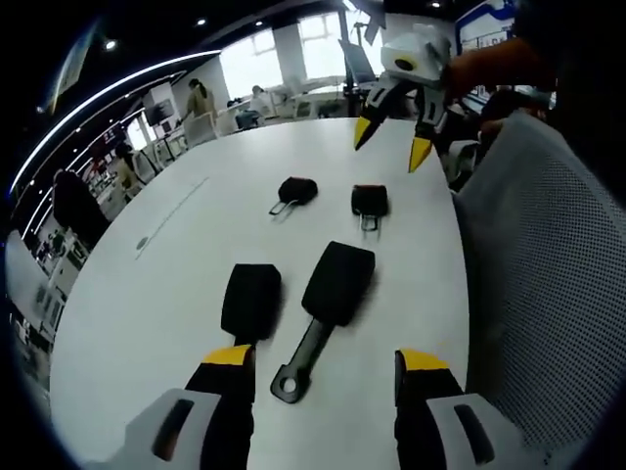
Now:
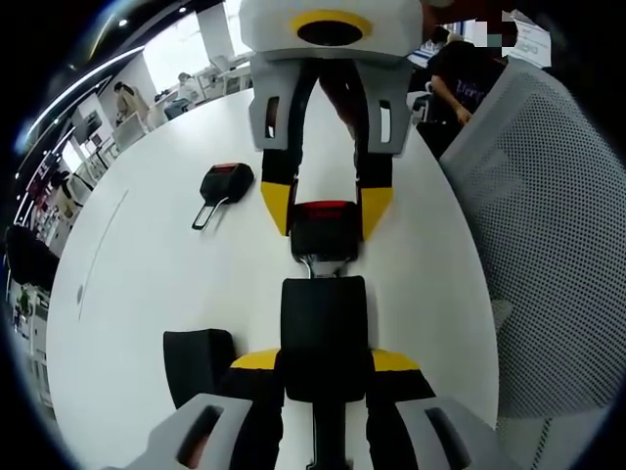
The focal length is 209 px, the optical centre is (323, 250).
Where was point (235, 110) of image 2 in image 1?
[308, 135]
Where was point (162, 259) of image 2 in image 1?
[237, 232]
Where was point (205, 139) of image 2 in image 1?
[281, 155]
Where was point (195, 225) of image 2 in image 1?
[271, 212]
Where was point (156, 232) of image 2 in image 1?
[233, 213]
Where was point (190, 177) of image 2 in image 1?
[265, 182]
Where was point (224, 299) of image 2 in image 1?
[281, 262]
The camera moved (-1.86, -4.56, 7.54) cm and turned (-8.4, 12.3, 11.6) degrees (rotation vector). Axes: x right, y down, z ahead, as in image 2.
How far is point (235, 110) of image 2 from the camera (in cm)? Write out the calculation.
Match in image 1: (308, 135)
Lens distortion: too large to triangulate
Depth ≈ 36.9 cm
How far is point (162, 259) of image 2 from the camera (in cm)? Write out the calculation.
Match in image 1: (237, 232)
Lens distortion: too large to triangulate
Depth ≈ 18.2 cm
